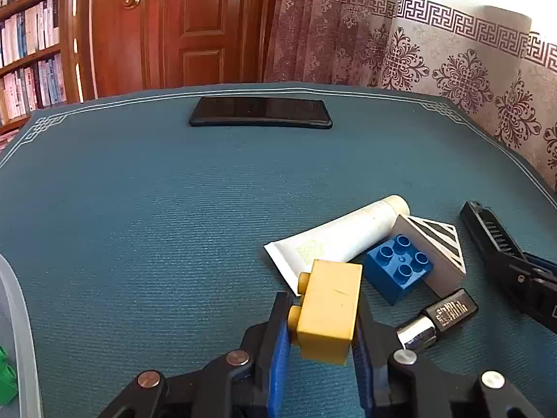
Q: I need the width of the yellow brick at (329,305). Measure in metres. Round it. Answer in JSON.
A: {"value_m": 0.02}
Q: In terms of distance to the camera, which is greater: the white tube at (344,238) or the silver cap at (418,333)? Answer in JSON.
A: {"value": "white tube"}
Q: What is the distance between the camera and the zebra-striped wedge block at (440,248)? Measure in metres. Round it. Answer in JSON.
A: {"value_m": 0.17}
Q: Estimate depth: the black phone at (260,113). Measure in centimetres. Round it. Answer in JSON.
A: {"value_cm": 32}
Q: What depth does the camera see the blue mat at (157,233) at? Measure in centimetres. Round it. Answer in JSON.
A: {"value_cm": 18}
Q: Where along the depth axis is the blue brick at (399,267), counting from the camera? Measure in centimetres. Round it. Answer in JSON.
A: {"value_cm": 16}
